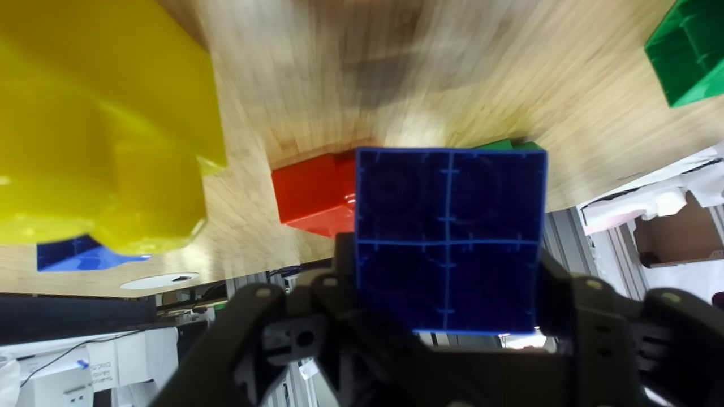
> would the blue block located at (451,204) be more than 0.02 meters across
Yes
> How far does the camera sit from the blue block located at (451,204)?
0.135 meters
